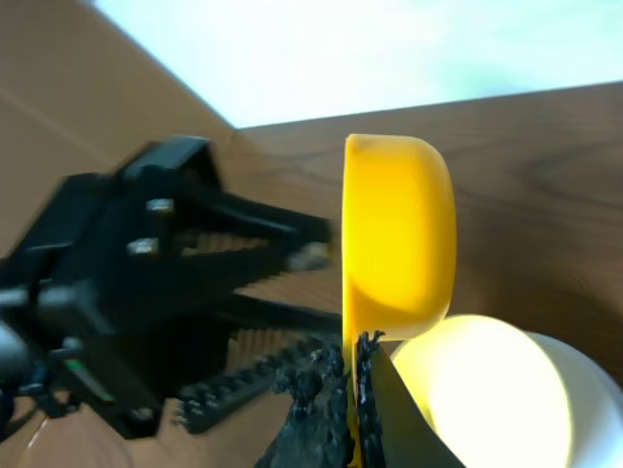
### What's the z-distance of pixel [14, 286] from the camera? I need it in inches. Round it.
5

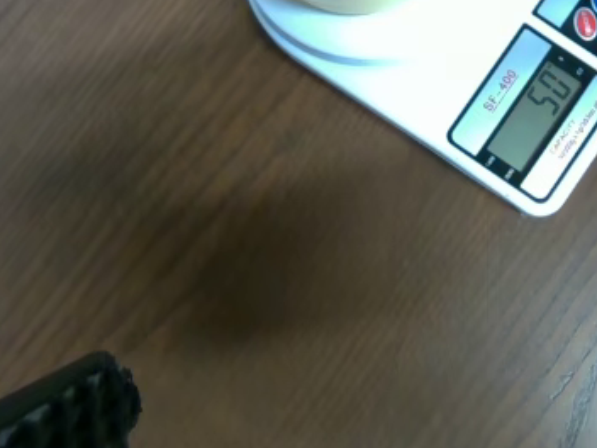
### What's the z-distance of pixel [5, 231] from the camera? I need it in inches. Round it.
13

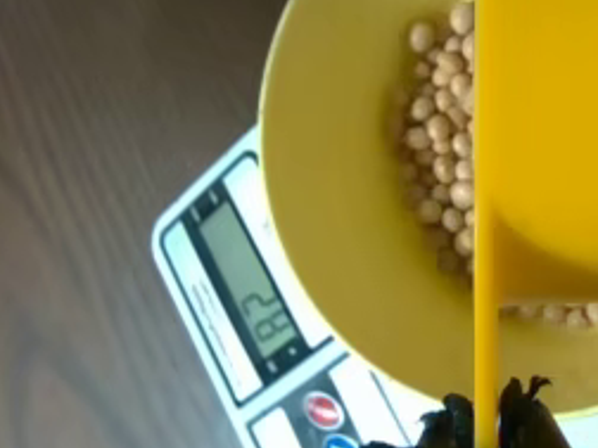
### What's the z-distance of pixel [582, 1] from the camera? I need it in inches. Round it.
3

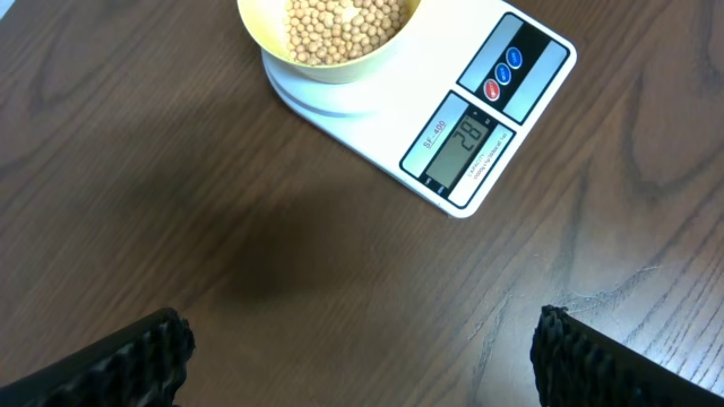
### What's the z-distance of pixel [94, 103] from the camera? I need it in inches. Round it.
13

